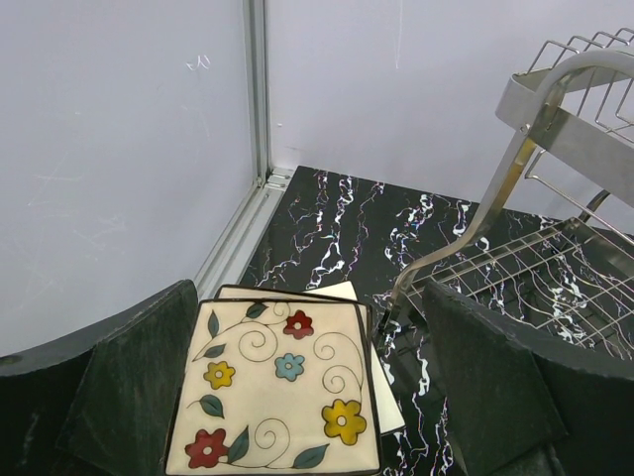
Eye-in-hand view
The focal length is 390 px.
How much more distant than the point at (103, 87) is the point at (292, 261)? I need it in centimeters. Roughly is fine.
28
How much more distant than the point at (520, 382) is the point at (534, 268)? I need it in centimeters. Roughly is fine.
58
How much more distant than the point at (93, 261) is the point at (297, 152)? I need it in centimeters. Roughly is fine.
41
Along the viewing direction, how far away is the point at (537, 395)? I need it in centimeters. Roughly is fine.
7
Give me the direct distance from the point at (534, 268) to the point at (537, 395). I need it in centimeters. Roughly is fine.
67
